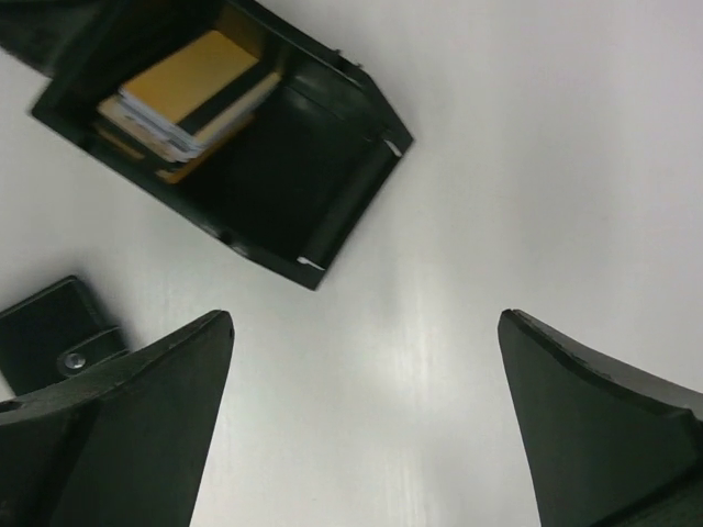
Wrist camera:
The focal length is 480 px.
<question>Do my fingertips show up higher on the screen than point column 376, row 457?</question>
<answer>yes</answer>
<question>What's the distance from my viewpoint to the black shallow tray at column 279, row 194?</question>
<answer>33.5 centimetres</answer>
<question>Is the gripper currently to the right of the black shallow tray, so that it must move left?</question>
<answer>yes</answer>
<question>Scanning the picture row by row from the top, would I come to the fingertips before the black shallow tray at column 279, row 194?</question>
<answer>no</answer>
